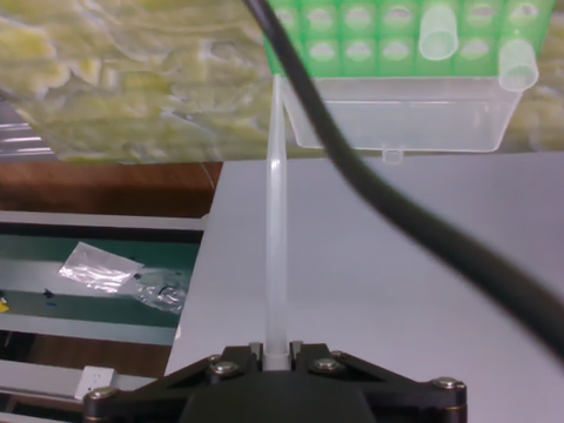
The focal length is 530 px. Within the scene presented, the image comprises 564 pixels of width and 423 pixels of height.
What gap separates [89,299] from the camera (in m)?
1.259

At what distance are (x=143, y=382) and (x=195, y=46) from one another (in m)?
1.177

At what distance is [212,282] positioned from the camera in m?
0.658

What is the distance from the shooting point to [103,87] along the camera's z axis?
49.4 centimetres

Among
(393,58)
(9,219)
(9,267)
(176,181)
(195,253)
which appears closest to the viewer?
(393,58)

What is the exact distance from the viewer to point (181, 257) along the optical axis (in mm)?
999

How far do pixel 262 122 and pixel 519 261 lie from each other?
1.061ft

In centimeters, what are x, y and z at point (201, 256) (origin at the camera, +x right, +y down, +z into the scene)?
(-10.4, 5.8, 68.4)

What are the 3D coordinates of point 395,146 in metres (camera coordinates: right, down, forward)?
(0.074, -0.042, 0.345)

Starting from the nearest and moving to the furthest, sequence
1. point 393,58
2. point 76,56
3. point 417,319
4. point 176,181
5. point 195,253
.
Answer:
1. point 393,58
2. point 76,56
3. point 417,319
4. point 195,253
5. point 176,181

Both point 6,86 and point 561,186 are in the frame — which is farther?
point 561,186

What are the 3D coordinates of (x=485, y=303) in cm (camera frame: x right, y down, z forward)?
(21.9, 9.9, 57.2)

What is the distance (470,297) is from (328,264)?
16.2cm

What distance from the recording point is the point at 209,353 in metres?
0.605

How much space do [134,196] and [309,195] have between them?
4.530 ft

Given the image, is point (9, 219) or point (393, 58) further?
point (9, 219)

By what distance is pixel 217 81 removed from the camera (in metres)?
0.464

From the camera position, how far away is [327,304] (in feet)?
1.990

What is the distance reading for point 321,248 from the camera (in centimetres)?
64.5

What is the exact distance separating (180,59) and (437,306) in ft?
1.213

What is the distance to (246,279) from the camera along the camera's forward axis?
65.1cm

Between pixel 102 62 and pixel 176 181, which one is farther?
pixel 176 181

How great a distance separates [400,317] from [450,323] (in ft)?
0.173
